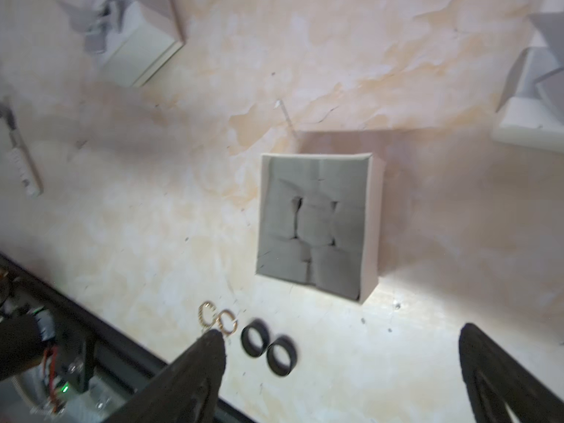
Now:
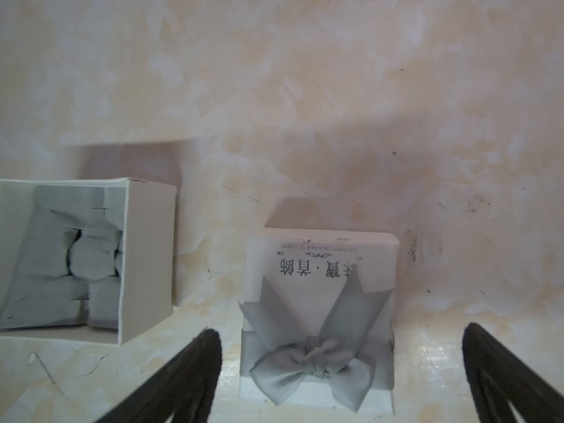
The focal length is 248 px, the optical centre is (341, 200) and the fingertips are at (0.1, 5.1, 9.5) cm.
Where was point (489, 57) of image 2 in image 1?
out of view
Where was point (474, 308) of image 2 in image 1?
out of view
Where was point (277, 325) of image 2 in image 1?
out of view
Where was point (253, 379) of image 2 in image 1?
[535, 95]
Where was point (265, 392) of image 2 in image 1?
[549, 107]
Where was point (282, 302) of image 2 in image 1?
out of view
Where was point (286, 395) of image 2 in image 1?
out of view
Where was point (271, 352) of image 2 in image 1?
out of view
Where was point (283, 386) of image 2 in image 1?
out of view
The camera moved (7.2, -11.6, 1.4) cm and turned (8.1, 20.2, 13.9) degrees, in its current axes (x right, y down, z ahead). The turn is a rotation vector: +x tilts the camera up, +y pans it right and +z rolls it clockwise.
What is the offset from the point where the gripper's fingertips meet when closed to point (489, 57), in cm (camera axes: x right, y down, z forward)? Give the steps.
Same point in image 1: out of view, so can't triangulate
Estimated depth ≈ 14.3 cm
Right of the camera ≈ 8.5 cm
Down from the camera ≈ -7.7 cm
From the fingertips = (right, down, depth) - fingertips = (8.5, -7.7, 14.3) - (0.1, 5.1, 9.5) = (8.4, -12.8, 4.8) cm
Would closing now pinch that exact spot? no
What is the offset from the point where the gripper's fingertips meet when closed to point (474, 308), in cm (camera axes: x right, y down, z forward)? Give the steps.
Same point in image 1: out of view, so can't triangulate
Estimated depth ≈ 13.7 cm
Right of the camera ≈ 7.4 cm
Down from the camera ≈ 5.6 cm
From the fingertips = (right, down, depth) - fingertips = (7.4, 5.6, 13.7) - (0.1, 5.1, 9.5) = (7.3, 0.5, 4.2) cm
Would closing now pinch that exact spot? no
